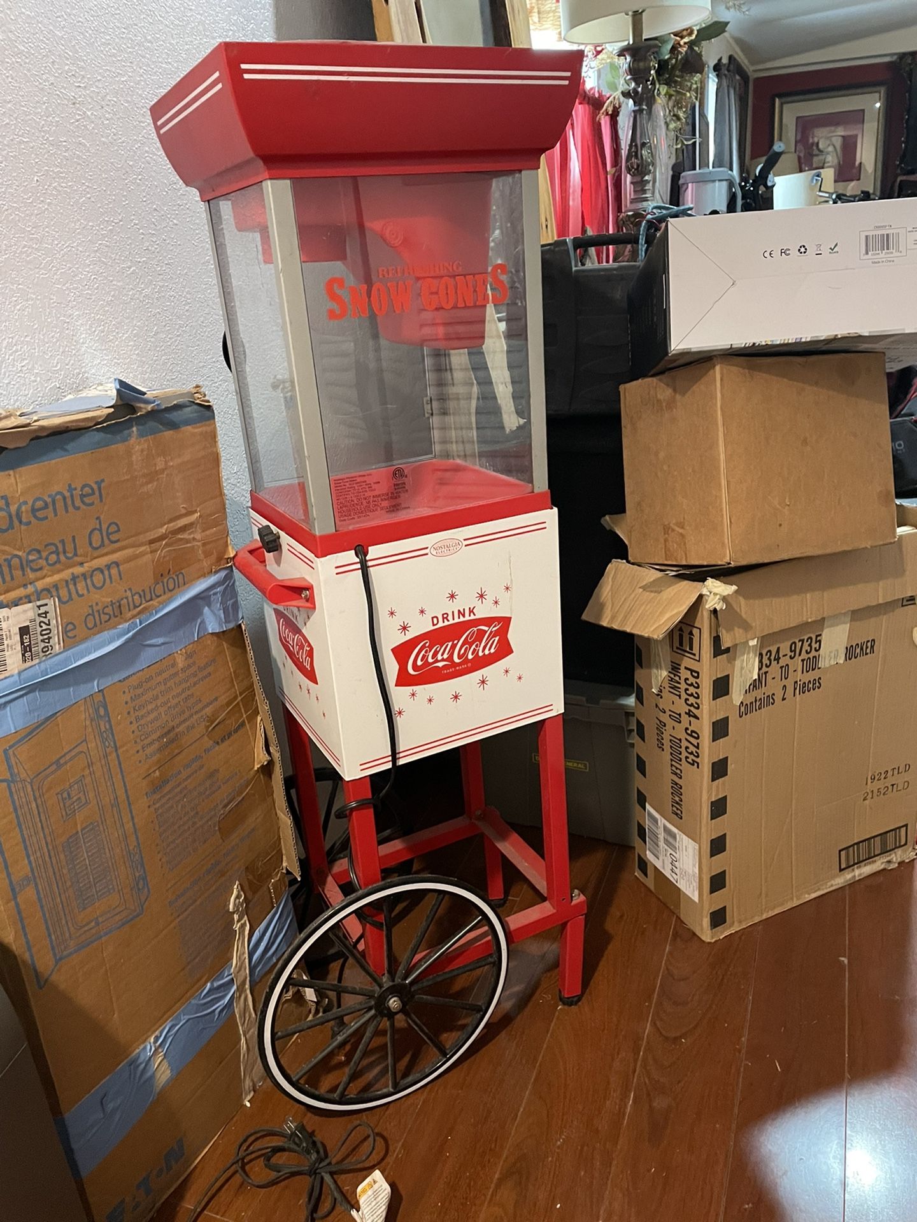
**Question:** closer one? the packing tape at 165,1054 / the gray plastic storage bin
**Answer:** The packing tape.

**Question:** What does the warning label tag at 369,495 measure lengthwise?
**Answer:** About 7.8cm.

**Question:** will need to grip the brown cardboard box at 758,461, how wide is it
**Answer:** About 29.1cm.

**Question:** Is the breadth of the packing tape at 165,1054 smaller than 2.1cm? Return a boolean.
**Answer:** False

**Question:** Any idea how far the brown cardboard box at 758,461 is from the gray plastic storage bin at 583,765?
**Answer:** About 57.4cm.

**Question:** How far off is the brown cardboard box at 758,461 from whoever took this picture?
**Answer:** About 118.9cm.

